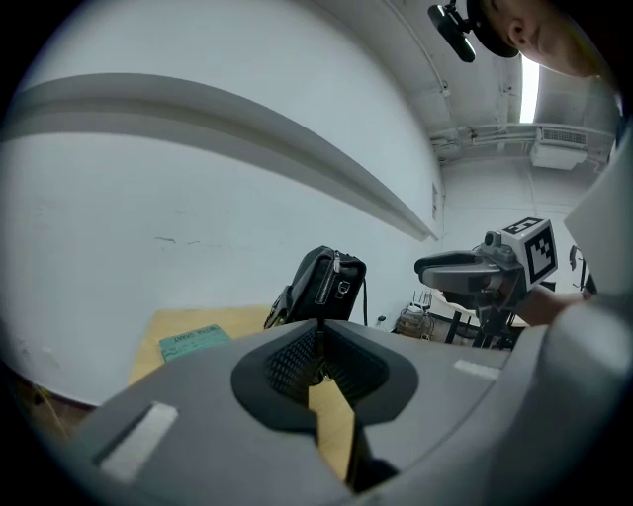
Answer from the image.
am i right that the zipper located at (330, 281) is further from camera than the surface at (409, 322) no
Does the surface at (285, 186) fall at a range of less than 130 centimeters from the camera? yes
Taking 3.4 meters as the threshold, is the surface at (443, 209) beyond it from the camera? no
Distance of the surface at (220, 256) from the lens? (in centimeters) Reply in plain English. In this image, the depth of the surface at (220, 256) is roughly 48.1 centimeters.
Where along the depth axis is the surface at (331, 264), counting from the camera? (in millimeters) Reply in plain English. The surface at (331, 264) has a depth from the camera of 271 millimeters.
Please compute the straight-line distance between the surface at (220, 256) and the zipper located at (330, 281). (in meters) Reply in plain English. The surface at (220, 256) and the zipper located at (330, 281) sit about 0.433 meters from each other.
